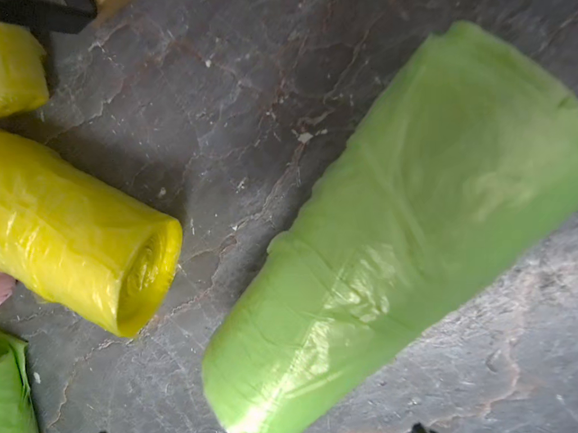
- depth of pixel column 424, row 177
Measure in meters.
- 0.102 meters
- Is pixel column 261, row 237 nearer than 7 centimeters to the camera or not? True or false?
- false
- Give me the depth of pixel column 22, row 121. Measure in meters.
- 0.191 meters
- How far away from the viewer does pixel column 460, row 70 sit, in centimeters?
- 9.9 centimeters
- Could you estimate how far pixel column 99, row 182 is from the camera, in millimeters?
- 164 millimeters
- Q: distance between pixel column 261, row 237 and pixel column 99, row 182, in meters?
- 0.076 meters
